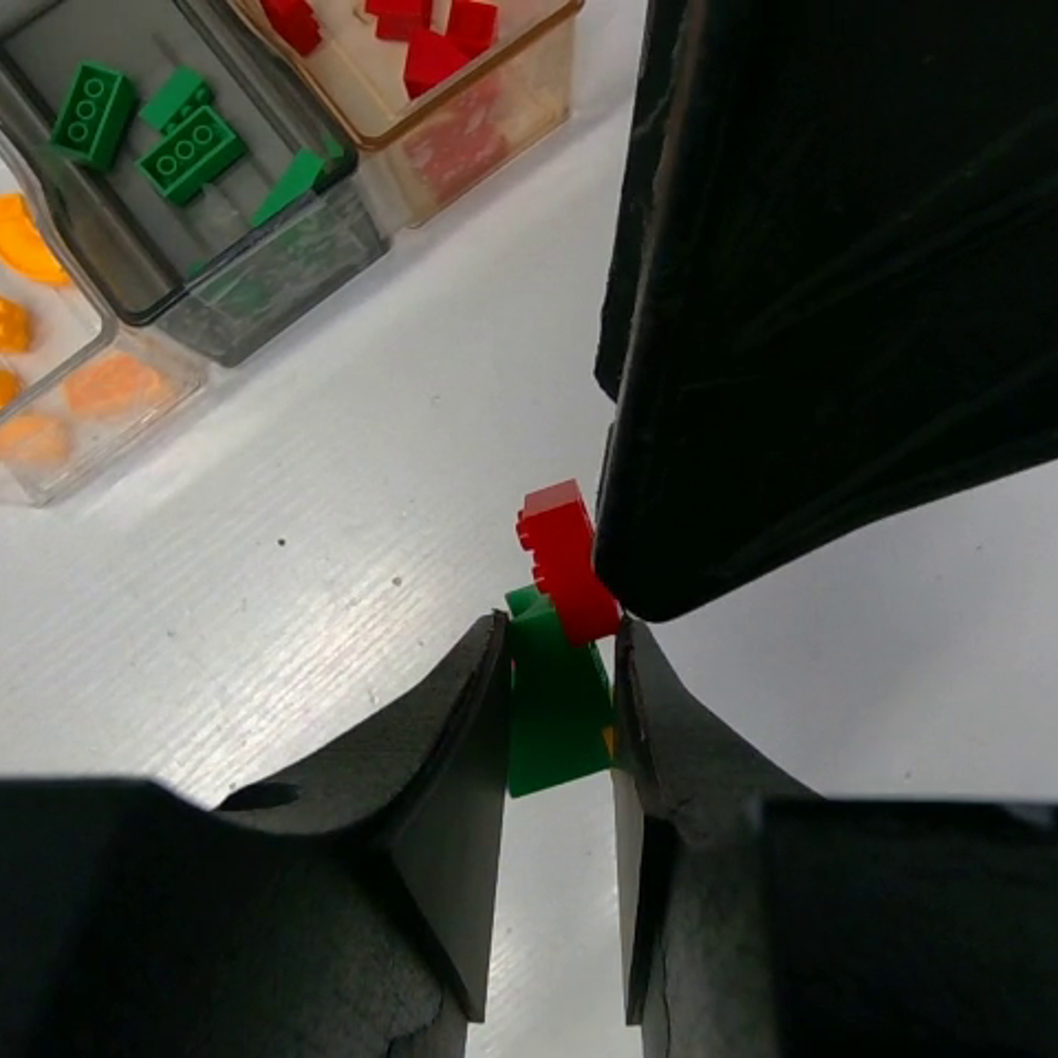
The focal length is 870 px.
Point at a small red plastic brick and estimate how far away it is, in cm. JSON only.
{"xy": [435, 56], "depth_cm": 29.0}
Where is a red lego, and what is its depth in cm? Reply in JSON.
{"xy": [552, 523], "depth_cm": 14.1}
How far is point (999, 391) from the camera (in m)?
0.081
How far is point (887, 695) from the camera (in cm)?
29.7
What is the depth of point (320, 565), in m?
0.295
